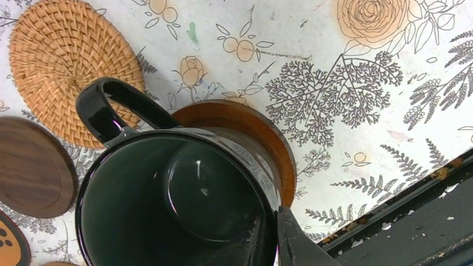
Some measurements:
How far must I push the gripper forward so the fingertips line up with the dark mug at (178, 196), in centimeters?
2.9 cm

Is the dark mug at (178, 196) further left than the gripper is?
yes

